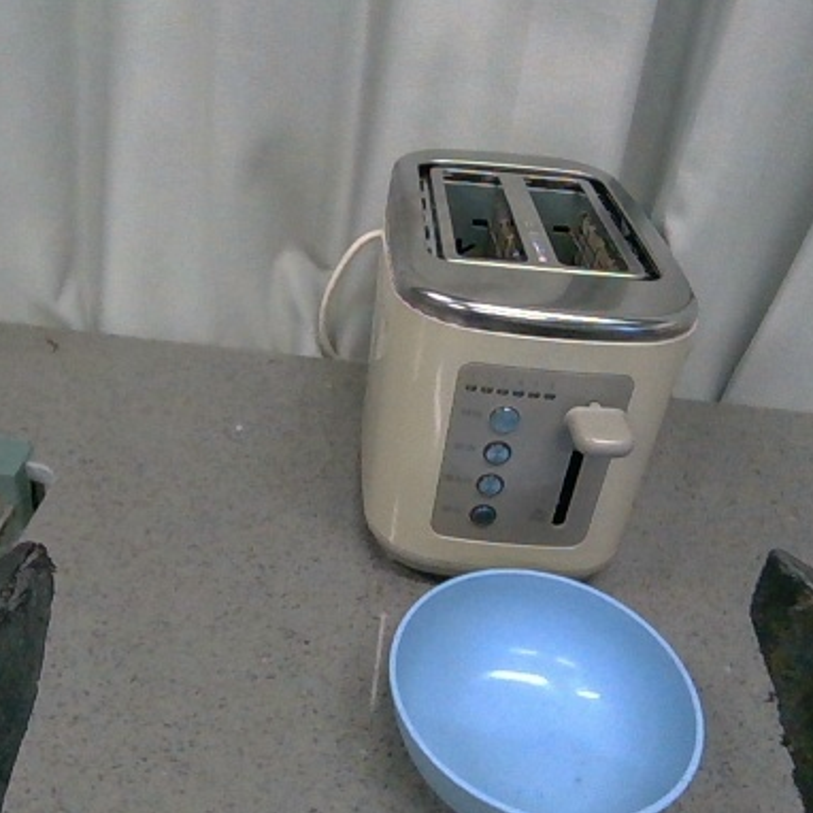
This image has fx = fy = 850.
1. Please give the horizontal and the vertical move that line up the jaws with the blue bowl seen at (545, 701).
Right by 10.4 cm and down by 26.5 cm.
2. How far should the end effector advance along its axis to be level with the blue bowl seen at (545, 701)?
About 21.5 cm.
